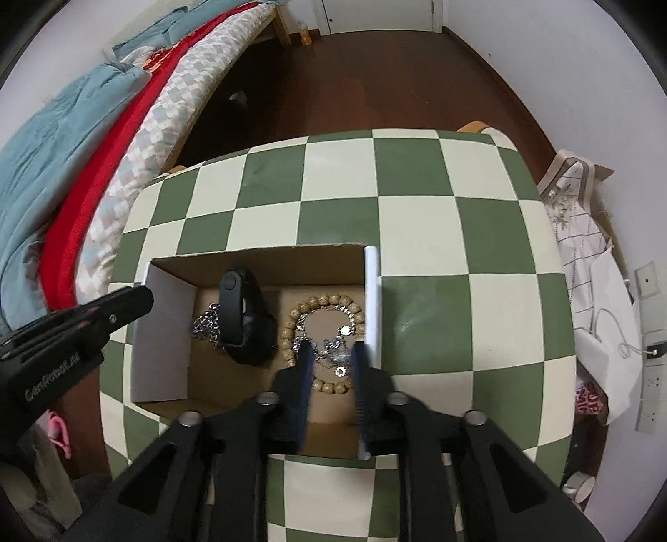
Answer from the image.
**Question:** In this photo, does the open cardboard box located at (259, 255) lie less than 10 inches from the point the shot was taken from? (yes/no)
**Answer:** Yes

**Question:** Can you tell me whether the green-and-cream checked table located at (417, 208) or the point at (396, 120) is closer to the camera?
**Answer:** The green-and-cream checked table located at (417, 208)

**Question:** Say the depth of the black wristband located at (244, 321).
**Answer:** 17.2 centimeters

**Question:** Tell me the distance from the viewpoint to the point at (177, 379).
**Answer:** 19.0 centimeters

